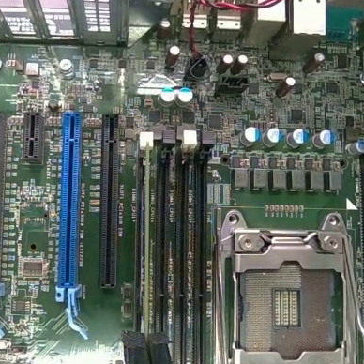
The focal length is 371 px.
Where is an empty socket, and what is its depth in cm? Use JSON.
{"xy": [287, 300], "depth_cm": 19.7}
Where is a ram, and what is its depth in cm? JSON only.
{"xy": [147, 232], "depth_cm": 19.8}
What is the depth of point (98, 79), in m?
0.206
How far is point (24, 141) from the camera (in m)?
0.193
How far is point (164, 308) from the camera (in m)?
0.196
